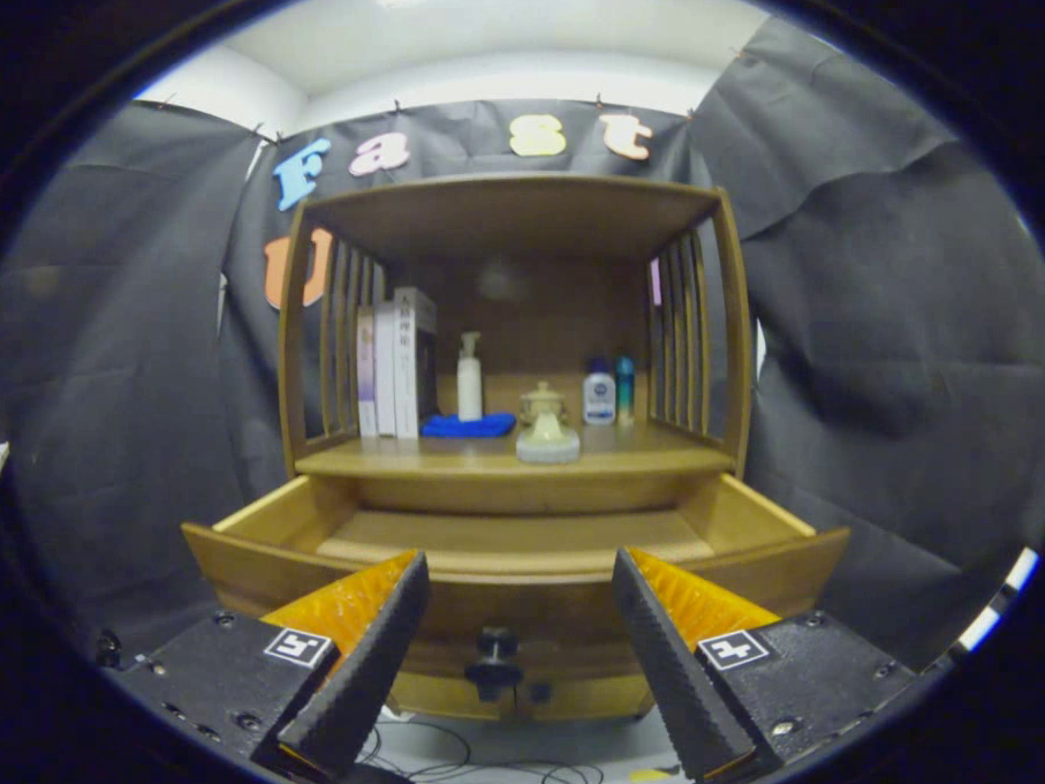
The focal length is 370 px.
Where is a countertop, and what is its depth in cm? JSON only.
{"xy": [635, 457], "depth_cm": 43.4}
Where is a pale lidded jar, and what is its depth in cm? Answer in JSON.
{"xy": [542, 402], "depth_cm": 64.7}
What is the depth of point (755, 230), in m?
0.770
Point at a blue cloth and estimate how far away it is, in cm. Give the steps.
Location: (479, 428)
Edge pixels: (423, 424), (514, 424)
Size in the image = 514 - 423 = 91 px
Real size ≈ 14.9 cm
Depth = focal length × real size / size in the image = 370 × 14.9 / 91 = 60.6 cm
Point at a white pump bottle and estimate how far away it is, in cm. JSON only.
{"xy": [469, 379], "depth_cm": 67.6}
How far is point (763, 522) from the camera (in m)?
0.285
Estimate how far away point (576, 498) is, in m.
0.491
